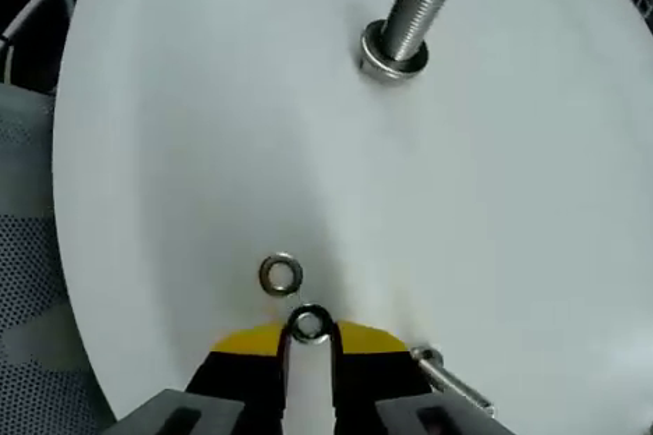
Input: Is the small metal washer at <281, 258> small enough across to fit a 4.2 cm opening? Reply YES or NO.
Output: YES
